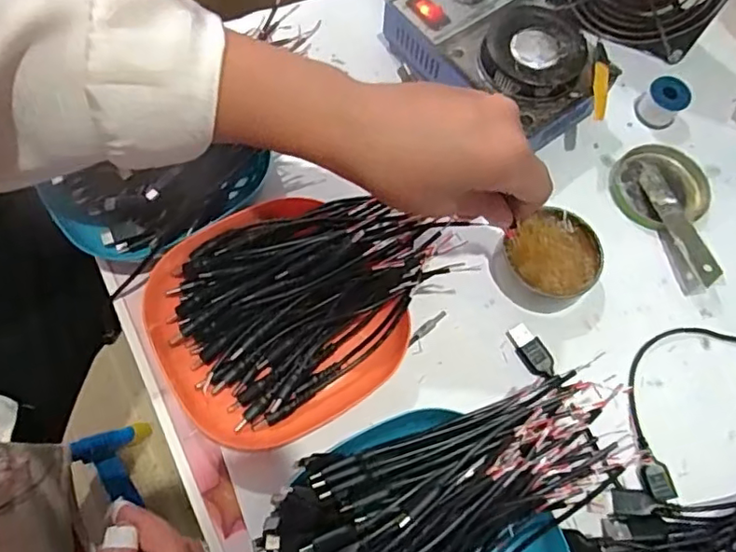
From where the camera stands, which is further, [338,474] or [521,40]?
[521,40]

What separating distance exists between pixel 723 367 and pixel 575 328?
9.6 centimetres

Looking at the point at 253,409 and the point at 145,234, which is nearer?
the point at 253,409

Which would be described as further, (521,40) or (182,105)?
(521,40)

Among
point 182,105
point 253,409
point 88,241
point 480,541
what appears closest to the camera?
point 182,105

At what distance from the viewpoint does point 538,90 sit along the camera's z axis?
38.8 centimetres

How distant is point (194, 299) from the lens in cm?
34.7

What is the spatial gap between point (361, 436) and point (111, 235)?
20.3 cm

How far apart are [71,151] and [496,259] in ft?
0.850

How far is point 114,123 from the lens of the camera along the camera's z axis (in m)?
0.260

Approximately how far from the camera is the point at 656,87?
0.431 meters

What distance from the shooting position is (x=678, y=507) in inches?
12.83

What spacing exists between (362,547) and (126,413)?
63.8 cm

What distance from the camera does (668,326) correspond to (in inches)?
14.95

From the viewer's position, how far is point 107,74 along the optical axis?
245 mm

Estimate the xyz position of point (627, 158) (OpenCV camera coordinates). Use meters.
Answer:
(0.192, -0.087, 0.429)

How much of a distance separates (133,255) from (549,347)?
27.3 centimetres

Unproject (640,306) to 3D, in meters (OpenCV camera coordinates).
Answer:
(0.181, 0.020, 0.385)

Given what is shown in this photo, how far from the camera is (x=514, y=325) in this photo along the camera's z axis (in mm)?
375

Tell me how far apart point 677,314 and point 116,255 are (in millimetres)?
368

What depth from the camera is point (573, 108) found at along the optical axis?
39.8cm

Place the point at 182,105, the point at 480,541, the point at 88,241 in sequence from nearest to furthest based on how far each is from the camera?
the point at 182,105 < the point at 480,541 < the point at 88,241

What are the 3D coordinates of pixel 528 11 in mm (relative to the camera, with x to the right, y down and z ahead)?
(110, -181, 396)
